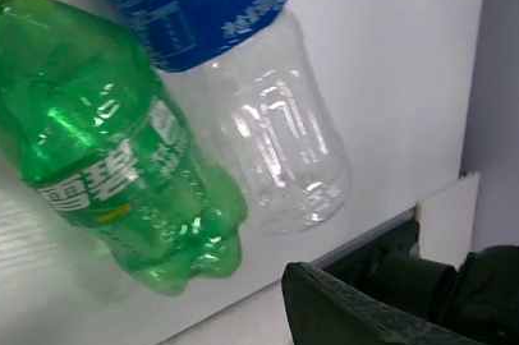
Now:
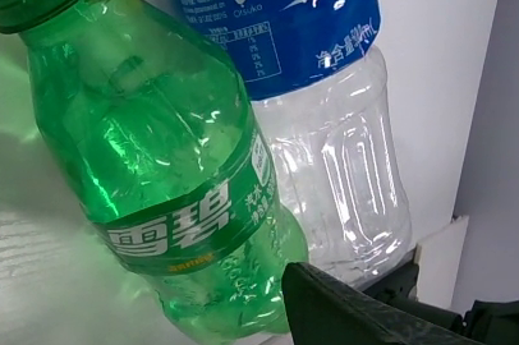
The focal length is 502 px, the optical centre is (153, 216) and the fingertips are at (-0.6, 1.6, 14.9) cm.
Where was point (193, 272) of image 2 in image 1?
[119, 222]
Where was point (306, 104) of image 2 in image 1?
[221, 71]
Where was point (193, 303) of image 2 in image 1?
[136, 252]
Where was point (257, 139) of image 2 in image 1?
[159, 105]
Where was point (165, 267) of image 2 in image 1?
[94, 218]
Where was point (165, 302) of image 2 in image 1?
[117, 255]
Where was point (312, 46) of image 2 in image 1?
[217, 19]
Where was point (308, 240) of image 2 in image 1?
[246, 194]
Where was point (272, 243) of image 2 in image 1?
[195, 194]
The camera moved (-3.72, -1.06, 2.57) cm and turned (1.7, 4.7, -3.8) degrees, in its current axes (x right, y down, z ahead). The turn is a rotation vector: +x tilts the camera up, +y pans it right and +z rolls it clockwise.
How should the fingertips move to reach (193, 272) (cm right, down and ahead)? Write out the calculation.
In image 1: (119, 222)
Lens distortion: small
Without the rotation = (119, 222) rotated by (-1.7, -4.7, 3.8) degrees = (76, 233)
Parallax in x = 76 − 193 = -117 px
Pixels from centre = 76 − 153 = -77 px
Depth = (focal length × move right − pixels from centre × move ahead) ÷ parallax = (502 × (-3.72) − (-77) × 2.57) ÷ (-117) = (-1867.44 − (-197.89)) ÷ (-117) = -1669.55 ÷ (-117) = 14.3 cm
Right of the camera = (x − centre x) × depth ÷ focal length = (193 − 153) × 14.3 ÷ 502 = 1.1 cm
Down from the camera = (y − centre y) × depth ÷ focal length = (272 − 216) × 14.3 ÷ 502 = 1.6 cm
Offset = (right, down, depth) − fingertips = (1.1, 1.6, 14.3) − (-0.6, 1.6, 14.9) = (1.7, 0.0, -0.6) cm
Between the fingers? yes
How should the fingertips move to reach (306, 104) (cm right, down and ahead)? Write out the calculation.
In image 1: (221, 71)
Lens distortion: small
Without the rotation = (221, 71) rotated by (-1.7, -4.7, 3.8) degrees = (188, 92)
Parallax in x = 188 − 306 = -118 px
Pixels from centre = 188 − 153 = 35 px
Depth = (focal length × move right − pixels from centre × move ahead) ÷ parallax = (502 × (-3.72) − 35 × 2.57) ÷ (-118) = (-1867.44 − 89.95) ÷ (-118) = -1957.39 ÷ (-118) = 16.6 cm
Right of the camera = (x − centre x) × depth ÷ focal length = (306 − 153) × 16.6 ÷ 502 = 5.1 cm
Down from the camera = (y − centre y) × depth ÷ focal length = (104 − 216) × 16.6 ÷ 502 = -3.7 cm
Offset = (right, down, depth) − fingertips = (5.1, -3.7, 16.6) − (-0.6, 1.6, 14.9) = (5.7, -5.3, 1.7) cm
Between the fingers? no
